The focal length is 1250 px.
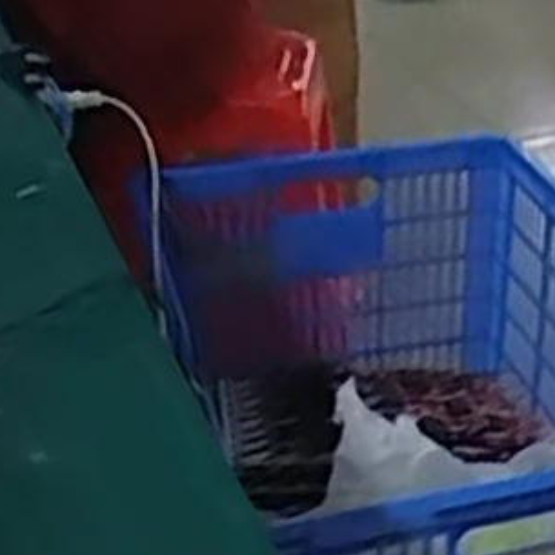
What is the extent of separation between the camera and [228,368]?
1.46m

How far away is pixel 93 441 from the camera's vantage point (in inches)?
19.78

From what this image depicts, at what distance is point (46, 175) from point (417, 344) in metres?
0.93

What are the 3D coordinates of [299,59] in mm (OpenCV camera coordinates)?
(31, -282, 1667)

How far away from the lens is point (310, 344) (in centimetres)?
151.8

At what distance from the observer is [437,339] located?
158.1 centimetres

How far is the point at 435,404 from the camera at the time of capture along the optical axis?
1.46 metres

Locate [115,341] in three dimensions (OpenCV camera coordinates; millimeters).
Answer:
(-70, 28, 559)

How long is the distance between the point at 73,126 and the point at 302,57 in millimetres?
764

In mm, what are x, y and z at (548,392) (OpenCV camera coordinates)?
(319, 134, 1452)

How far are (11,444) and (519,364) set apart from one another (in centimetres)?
110.9

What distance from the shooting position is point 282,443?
1407 mm

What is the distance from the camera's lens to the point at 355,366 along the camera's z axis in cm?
155.4

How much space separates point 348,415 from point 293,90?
2.125 ft

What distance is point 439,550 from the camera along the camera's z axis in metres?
0.94

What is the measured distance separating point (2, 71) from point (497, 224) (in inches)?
31.46

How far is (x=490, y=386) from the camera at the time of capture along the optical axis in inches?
60.25
